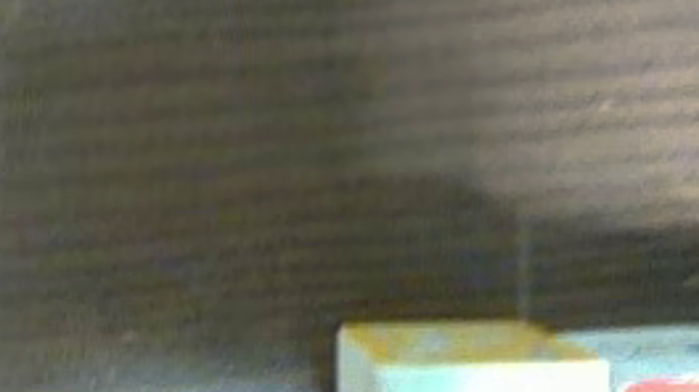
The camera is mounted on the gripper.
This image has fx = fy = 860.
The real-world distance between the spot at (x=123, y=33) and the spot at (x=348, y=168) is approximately 1.6 in.
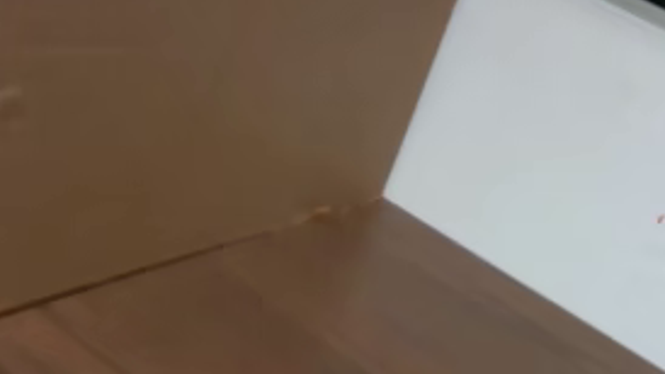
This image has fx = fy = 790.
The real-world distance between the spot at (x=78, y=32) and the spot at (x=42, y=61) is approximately 1.3 in.
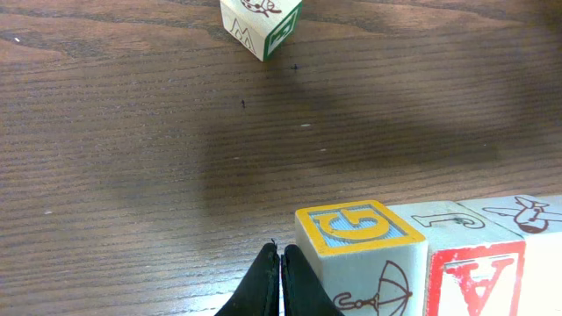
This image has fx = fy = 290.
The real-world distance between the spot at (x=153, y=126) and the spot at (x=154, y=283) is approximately 3.3 in.
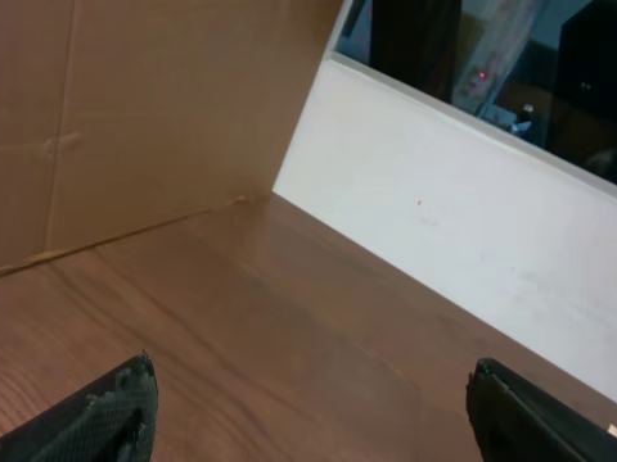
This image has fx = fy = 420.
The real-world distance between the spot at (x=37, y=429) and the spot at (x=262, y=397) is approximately 20.2 in.
